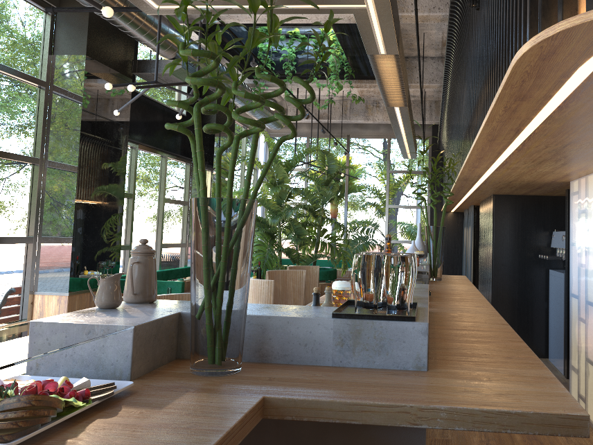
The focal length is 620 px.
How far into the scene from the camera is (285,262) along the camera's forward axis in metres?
14.4

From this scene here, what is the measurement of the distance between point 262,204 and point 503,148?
7.41 metres

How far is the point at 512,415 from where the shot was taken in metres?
1.51

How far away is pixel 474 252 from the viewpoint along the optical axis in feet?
35.4

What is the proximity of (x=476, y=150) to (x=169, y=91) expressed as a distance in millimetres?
6852

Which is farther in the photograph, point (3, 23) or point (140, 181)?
point (140, 181)

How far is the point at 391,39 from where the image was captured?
8.40 ft

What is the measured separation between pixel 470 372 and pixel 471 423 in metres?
0.41

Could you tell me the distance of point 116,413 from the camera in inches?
59.2

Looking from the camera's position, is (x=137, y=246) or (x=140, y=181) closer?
(x=137, y=246)

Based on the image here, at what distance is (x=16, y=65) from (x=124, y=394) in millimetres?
5636

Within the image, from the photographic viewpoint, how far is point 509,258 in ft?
24.8

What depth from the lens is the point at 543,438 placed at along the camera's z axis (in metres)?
4.50

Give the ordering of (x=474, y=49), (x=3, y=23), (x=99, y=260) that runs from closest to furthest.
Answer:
(x=474, y=49), (x=3, y=23), (x=99, y=260)

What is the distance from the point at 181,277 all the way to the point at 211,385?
28.0 feet

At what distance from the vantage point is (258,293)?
15.2 ft

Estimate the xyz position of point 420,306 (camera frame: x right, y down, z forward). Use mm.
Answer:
(482, 328, 2383)

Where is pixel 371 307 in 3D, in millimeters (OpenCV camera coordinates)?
(252, 283, 2061)

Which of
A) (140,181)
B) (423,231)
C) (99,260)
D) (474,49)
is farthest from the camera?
(423,231)

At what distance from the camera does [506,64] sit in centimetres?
229

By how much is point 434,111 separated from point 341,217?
329cm

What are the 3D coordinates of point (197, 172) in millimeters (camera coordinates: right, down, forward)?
(-308, -157, 1972)

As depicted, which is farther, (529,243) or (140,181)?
(140,181)
